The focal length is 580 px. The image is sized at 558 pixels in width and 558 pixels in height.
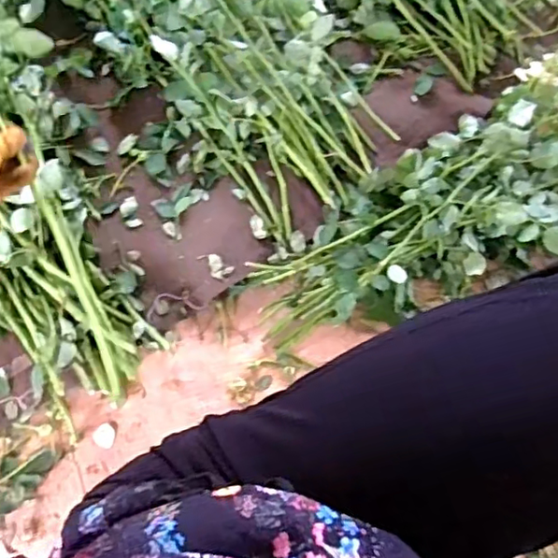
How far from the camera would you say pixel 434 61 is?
0.774 metres

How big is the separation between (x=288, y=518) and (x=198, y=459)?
0.104 m

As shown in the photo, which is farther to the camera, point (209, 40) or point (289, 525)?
point (209, 40)

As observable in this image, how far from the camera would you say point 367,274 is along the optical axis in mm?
652

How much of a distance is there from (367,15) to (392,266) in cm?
36.8

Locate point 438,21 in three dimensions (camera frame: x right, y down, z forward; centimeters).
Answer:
(21.3, -34.8, 77.1)

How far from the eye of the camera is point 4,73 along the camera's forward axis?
0.612 m

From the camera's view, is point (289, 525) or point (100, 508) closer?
point (289, 525)

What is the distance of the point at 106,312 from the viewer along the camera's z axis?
24.35 inches

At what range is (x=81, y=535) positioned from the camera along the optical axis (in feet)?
1.218

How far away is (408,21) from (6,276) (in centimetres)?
59.7

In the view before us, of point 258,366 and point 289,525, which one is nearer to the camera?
point 289,525

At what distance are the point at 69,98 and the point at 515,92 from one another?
554 mm

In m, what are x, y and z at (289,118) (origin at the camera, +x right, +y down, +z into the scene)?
(0.011, -0.198, 0.696)

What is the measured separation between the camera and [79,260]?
611 millimetres

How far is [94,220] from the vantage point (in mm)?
673

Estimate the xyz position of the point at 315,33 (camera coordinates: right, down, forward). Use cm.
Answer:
(4.4, -30.1, 68.6)

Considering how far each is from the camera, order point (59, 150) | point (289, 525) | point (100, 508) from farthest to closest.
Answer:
1. point (59, 150)
2. point (100, 508)
3. point (289, 525)

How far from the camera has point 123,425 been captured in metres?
0.636

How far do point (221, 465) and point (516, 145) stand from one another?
1.631 feet

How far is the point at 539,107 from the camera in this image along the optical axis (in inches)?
28.39

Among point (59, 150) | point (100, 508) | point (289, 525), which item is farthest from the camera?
point (59, 150)

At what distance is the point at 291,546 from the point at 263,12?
620 mm
